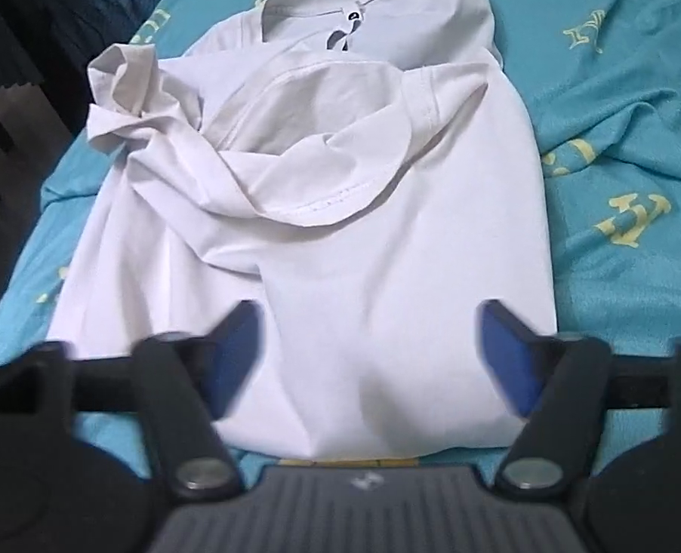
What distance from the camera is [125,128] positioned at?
0.351 metres

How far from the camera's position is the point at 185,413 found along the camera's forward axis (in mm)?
72

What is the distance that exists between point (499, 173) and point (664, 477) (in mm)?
244

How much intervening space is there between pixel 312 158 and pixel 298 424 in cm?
14.6

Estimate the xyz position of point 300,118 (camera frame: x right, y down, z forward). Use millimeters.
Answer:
(-25, -95, 330)

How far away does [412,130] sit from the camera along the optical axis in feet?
1.009

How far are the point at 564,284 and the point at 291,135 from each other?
0.181 metres

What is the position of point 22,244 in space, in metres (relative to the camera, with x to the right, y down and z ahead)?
(-0.756, -0.048, 1.181)

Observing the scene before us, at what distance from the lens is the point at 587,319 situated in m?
0.261

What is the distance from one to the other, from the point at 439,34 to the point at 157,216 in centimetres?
23.7

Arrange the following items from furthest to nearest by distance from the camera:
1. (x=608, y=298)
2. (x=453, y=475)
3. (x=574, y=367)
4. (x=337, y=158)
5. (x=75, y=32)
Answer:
(x=75, y=32) → (x=337, y=158) → (x=608, y=298) → (x=574, y=367) → (x=453, y=475)

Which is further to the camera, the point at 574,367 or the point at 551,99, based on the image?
the point at 551,99

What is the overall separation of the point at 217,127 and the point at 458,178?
157mm

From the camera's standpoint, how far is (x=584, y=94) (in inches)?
13.19

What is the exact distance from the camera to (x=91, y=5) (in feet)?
3.463

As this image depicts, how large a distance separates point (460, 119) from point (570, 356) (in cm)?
25.5

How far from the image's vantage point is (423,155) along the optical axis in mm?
310

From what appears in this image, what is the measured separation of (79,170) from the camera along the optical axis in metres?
0.496

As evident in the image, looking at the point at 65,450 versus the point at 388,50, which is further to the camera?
the point at 388,50

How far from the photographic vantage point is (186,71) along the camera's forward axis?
0.430 m

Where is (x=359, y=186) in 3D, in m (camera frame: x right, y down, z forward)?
(0.011, -0.050, 0.311)

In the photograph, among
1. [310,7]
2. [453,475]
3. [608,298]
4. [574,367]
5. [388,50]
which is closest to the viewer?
[453,475]

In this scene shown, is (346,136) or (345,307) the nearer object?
(345,307)
